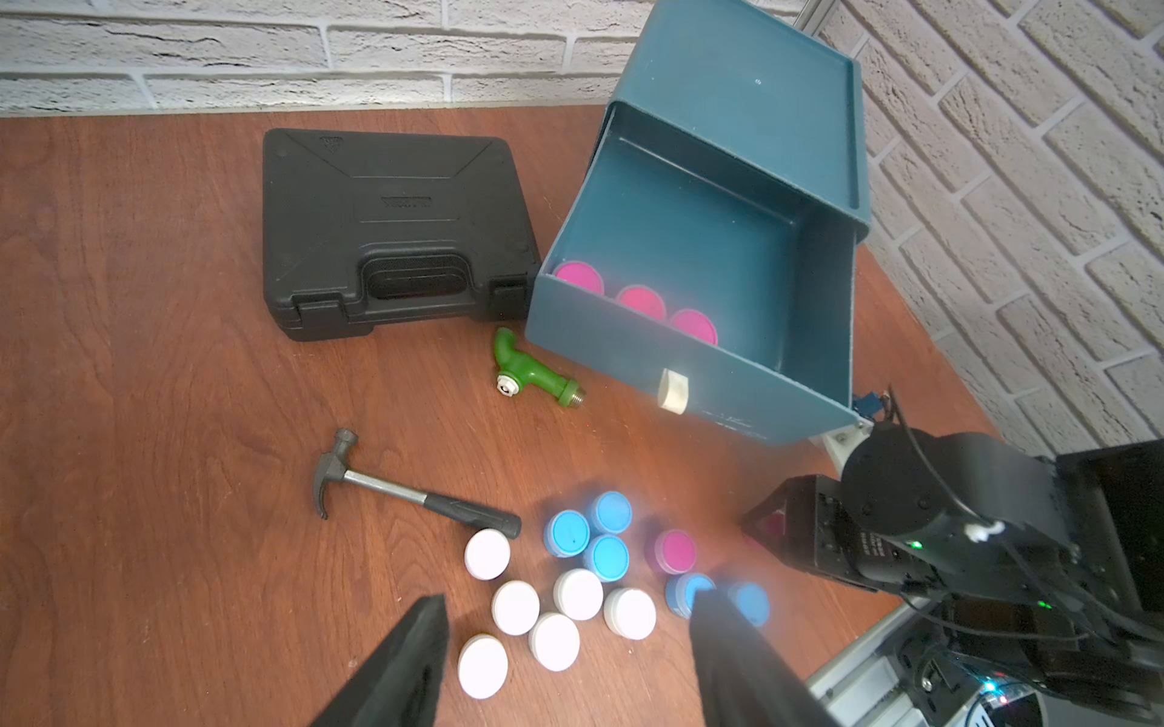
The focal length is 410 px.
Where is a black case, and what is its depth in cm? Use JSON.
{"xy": [398, 233], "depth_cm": 36.6}
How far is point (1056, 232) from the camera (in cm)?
50.0
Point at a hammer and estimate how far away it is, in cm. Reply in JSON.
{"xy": [462, 511], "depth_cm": 34.0}
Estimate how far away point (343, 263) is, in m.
0.343
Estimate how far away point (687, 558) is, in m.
0.353
